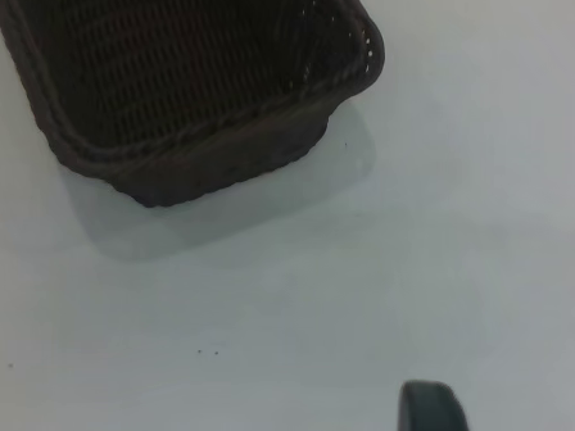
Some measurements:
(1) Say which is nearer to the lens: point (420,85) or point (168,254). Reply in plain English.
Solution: Point (168,254) sits closer.
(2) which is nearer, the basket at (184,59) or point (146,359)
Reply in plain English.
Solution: Point (146,359) is closest.
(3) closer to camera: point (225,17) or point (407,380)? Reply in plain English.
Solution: The closer one is point (407,380).
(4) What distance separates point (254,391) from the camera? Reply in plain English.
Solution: I'd estimate 44.0 centimetres.
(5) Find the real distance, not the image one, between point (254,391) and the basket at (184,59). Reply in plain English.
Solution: Best guess: 24.9 centimetres.
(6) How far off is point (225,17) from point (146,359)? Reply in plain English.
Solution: They're about 27.1 centimetres apart.
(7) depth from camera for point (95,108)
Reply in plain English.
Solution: The depth is 52.7 centimetres.
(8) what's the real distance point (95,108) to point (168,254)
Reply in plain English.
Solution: About 11.9 centimetres apart.
